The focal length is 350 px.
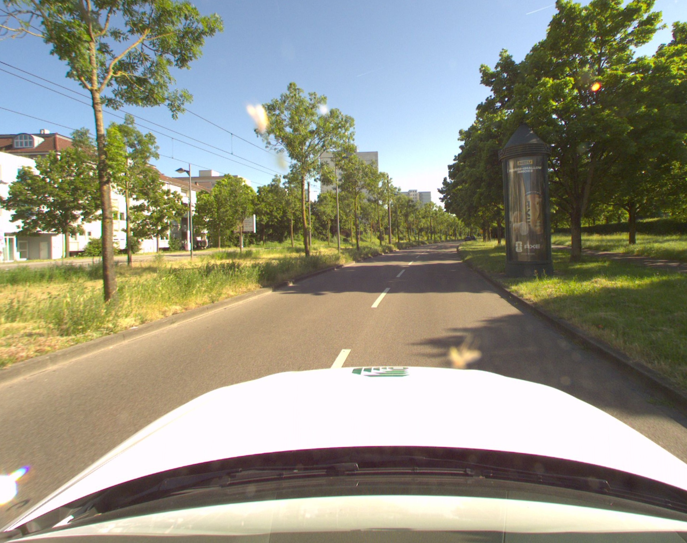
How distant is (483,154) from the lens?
509 inches

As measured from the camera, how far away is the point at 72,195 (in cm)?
3112

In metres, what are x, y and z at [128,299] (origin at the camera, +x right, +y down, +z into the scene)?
(-3.82, 0.46, 6.74)

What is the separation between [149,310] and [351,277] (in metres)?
8.04

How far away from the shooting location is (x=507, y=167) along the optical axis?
11003 millimetres

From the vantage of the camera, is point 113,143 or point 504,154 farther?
point 504,154

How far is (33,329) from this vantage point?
221 inches

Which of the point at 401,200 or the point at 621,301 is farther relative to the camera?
the point at 401,200

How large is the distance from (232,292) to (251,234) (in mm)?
54020

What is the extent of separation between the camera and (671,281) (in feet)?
23.3

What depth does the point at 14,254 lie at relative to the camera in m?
39.7

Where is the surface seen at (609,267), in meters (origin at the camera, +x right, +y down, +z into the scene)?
(8.87, -0.09, 10.76)

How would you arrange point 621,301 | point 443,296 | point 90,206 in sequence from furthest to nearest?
1. point 90,206
2. point 443,296
3. point 621,301

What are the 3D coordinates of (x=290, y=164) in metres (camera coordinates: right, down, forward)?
(-2.66, -5.51, 17.82)

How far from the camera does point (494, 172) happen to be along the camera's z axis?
1440 cm

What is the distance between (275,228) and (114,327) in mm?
60971

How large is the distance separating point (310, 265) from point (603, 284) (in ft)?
34.4

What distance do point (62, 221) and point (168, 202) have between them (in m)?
10.1

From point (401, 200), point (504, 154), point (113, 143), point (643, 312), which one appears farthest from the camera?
point (401, 200)

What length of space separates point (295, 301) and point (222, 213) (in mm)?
45058

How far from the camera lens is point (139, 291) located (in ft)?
25.3

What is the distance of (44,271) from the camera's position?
13.5 meters

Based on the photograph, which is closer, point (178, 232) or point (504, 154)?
point (504, 154)
